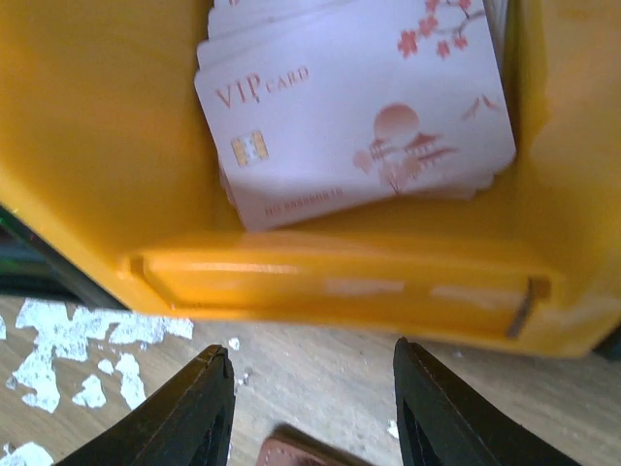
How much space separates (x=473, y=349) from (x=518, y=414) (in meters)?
0.023

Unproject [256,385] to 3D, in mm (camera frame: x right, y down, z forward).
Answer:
(-21, 56, 140)

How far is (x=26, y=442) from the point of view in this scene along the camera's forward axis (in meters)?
0.174

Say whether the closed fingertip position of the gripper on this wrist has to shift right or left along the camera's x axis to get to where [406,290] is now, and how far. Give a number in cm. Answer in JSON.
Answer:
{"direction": "right", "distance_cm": 1.9}

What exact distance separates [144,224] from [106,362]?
10.0 cm

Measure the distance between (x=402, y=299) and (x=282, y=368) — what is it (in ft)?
0.237

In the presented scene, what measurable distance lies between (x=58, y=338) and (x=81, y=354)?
1.5 centimetres

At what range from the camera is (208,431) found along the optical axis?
78 mm

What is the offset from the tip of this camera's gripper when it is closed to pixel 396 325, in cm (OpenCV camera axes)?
(1.9, -1.2, -0.9)

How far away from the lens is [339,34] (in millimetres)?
107

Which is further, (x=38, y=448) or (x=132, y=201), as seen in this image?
(x=38, y=448)

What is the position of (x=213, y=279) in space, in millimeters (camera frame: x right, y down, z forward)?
(-22, 10, 86)

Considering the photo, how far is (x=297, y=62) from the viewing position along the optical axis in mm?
110

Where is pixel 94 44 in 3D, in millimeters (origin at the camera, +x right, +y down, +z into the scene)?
(-48, -42, 83)

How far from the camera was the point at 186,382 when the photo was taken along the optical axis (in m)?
0.072

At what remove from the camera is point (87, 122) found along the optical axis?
80mm

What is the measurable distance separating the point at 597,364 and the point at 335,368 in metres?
0.078

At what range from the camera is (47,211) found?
0.231 feet

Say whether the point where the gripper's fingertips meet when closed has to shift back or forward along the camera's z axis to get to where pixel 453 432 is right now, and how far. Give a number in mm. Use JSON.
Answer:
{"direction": "back", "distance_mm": 35}

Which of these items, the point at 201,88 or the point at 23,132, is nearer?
the point at 23,132

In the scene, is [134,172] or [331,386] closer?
[134,172]

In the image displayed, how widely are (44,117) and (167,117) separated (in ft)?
0.121

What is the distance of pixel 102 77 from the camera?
0.276 feet

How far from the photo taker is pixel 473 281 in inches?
2.87

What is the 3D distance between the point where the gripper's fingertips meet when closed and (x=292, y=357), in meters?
0.042

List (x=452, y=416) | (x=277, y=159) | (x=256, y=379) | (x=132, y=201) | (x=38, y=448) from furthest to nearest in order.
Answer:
(x=38, y=448) → (x=256, y=379) → (x=277, y=159) → (x=132, y=201) → (x=452, y=416)

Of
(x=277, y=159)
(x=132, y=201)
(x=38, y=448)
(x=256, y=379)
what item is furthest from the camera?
(x=38, y=448)
